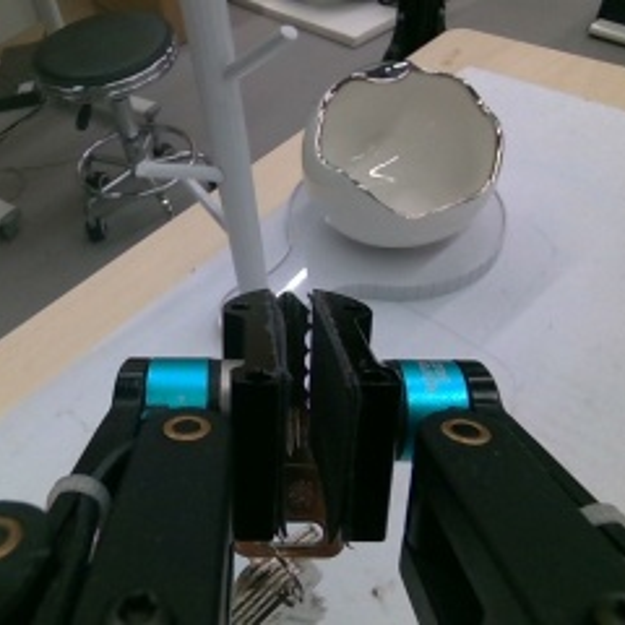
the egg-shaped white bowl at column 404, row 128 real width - 13.1 cm.
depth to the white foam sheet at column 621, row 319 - 37.1 cm.
